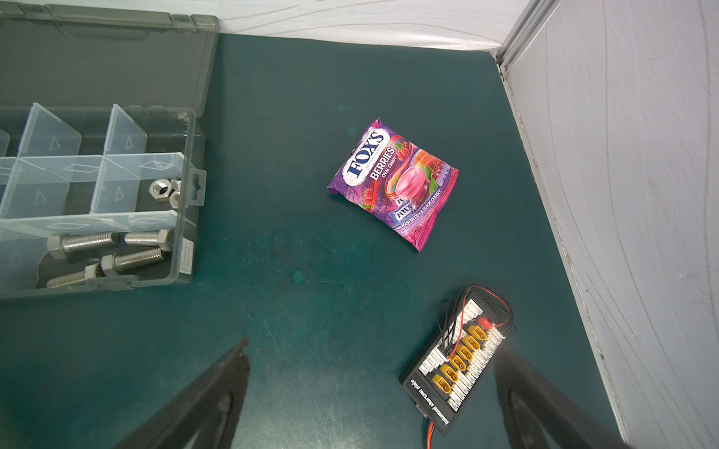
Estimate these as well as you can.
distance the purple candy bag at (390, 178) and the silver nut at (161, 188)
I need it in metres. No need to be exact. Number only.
0.29

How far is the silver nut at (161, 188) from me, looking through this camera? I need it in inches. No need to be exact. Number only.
12

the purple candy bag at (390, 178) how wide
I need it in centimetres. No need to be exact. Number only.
14

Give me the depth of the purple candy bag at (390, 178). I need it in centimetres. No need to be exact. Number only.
34

